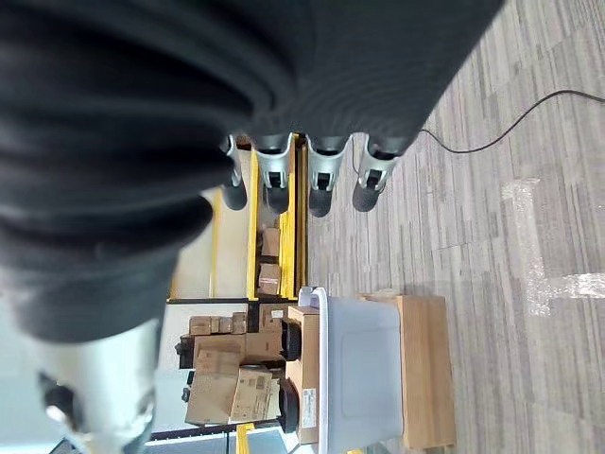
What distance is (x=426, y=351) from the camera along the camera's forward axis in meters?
1.069

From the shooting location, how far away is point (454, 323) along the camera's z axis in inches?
43.42

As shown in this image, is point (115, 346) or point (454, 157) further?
point (454, 157)

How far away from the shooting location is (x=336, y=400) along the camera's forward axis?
97.2cm

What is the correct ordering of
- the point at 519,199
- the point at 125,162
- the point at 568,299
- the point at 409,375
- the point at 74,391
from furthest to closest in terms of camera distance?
the point at 409,375 → the point at 519,199 → the point at 568,299 → the point at 74,391 → the point at 125,162

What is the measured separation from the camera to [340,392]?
3.226 ft

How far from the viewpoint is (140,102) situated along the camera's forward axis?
57mm

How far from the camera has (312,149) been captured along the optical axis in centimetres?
14.5

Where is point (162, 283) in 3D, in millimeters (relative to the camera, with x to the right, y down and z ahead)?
(-34, 11, 79)

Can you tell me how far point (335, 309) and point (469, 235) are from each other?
55.3 centimetres

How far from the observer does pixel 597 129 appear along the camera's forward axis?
693mm

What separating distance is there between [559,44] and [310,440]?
138.6 cm

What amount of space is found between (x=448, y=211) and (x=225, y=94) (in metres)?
1.275

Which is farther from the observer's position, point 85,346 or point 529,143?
point 529,143

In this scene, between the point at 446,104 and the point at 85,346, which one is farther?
the point at 446,104

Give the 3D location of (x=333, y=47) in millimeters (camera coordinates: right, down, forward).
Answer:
(10, -43, 65)

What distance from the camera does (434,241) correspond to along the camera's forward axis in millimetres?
1231

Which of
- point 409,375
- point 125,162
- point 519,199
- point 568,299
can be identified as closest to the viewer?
point 125,162

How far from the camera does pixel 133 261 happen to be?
0.067m

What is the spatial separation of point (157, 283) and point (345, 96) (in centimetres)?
7.0

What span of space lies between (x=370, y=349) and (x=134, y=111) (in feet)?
3.643

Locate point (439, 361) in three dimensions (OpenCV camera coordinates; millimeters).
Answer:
(543, 434, 1073)

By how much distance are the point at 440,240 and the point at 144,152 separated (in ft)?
4.287
